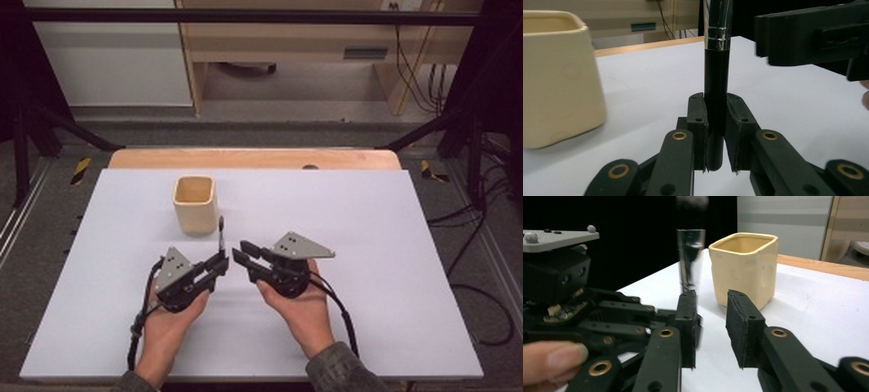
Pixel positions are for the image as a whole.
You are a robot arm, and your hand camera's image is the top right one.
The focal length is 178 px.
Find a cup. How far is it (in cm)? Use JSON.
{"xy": [556, 82], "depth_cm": 14.5}
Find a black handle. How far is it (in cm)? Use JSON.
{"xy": [715, 73], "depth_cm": 7.9}
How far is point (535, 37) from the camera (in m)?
0.124
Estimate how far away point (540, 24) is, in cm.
17.7
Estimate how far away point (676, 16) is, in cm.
157.2
